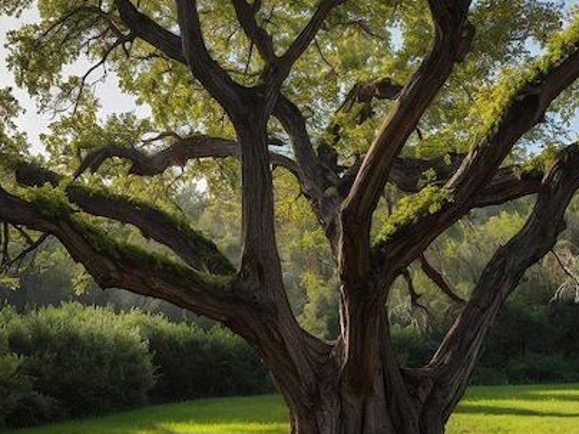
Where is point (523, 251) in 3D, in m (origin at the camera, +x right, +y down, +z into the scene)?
(2.75, 0.40, 7.90)

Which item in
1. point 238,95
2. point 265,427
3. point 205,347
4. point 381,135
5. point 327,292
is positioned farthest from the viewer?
point 327,292

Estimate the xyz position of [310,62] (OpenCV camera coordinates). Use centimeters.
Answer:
(38, -284, 1229)

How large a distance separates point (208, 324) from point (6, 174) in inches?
851

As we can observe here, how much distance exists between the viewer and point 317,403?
7821 millimetres

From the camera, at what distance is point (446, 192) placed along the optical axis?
700 cm

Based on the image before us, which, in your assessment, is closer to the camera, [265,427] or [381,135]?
[381,135]

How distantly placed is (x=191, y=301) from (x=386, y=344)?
2.48m

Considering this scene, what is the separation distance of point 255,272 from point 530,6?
20.0 feet

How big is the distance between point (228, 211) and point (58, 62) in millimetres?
10138

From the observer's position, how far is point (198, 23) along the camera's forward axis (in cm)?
829

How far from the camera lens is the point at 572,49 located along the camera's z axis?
6.89 metres

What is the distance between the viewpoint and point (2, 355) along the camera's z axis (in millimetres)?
13797

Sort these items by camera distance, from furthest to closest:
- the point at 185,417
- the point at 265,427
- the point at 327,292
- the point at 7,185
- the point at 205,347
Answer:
1. the point at 327,292
2. the point at 205,347
3. the point at 185,417
4. the point at 265,427
5. the point at 7,185

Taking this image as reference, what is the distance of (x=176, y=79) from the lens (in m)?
10.8

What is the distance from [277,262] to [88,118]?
464 cm

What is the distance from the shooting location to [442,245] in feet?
92.8

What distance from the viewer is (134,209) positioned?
9.05 metres

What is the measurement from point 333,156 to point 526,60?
3360 millimetres

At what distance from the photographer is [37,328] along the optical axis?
1663cm

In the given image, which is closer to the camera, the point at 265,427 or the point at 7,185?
the point at 7,185

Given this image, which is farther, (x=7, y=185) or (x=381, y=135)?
(x=7, y=185)

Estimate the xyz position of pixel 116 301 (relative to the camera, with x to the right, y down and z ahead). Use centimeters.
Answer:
(-1100, 537, 4250)
